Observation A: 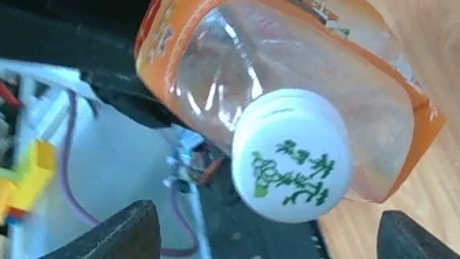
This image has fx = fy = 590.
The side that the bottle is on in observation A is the right.
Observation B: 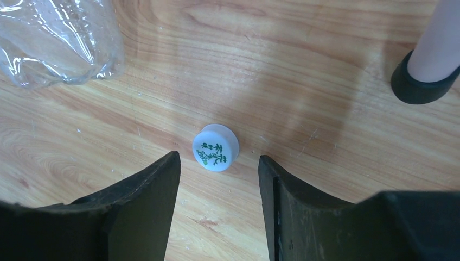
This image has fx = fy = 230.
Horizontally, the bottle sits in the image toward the left.
